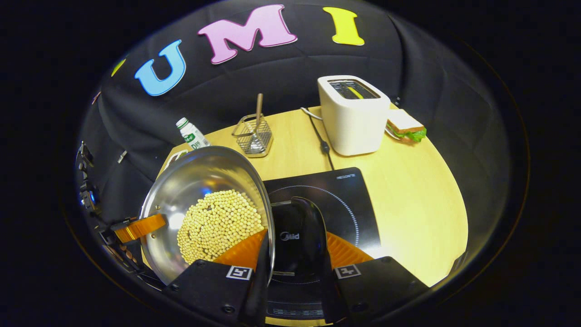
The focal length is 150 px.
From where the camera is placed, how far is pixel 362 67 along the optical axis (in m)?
0.51

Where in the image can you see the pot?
(204, 181)

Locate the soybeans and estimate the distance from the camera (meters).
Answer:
(217, 225), 0.210 meters

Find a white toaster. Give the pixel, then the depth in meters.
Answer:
[354,113], 0.238 meters

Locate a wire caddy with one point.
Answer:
(253,136)

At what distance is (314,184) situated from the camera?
0.27 meters

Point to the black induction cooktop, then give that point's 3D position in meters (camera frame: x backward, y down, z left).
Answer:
[345,204], at (-0.231, 0.073, -0.093)

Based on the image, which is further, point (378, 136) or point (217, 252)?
point (378, 136)

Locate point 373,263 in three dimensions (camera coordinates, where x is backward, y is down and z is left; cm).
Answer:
(-6.0, 6.8, -5.1)

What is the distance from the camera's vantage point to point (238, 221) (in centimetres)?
20.5

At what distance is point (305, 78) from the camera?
563mm

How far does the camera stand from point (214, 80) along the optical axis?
0.49m

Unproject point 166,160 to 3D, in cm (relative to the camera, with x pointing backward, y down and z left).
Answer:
(-61.0, -4.8, 72.5)

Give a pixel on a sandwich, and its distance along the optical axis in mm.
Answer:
(405, 127), 290 mm

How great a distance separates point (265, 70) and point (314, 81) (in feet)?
0.80

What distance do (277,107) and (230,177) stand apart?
0.58 meters

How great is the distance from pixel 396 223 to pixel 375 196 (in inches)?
3.30

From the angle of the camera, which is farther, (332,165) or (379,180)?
(332,165)

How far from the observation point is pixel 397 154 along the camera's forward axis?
30.4 cm

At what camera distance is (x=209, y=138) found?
59.9cm

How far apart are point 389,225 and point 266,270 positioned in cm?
25.8

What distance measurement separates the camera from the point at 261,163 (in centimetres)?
41.7

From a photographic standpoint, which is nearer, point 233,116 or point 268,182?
point 268,182
